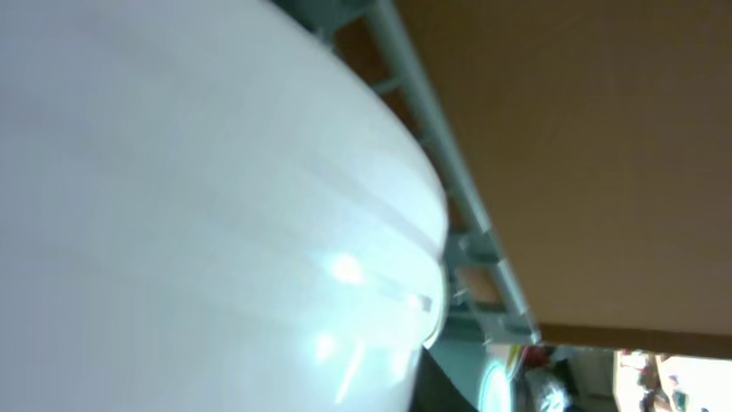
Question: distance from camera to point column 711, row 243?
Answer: approximately 40.6 cm

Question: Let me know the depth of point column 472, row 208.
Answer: approximately 25.3 cm

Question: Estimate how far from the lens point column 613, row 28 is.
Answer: approximately 32.8 cm

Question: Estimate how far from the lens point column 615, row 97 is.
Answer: approximately 36.1 cm

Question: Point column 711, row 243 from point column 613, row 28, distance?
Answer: approximately 26.8 cm

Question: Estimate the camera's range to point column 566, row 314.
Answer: approximately 56.3 cm

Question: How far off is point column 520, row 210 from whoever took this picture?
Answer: approximately 48.7 cm

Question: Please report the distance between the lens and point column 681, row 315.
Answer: approximately 47.8 cm

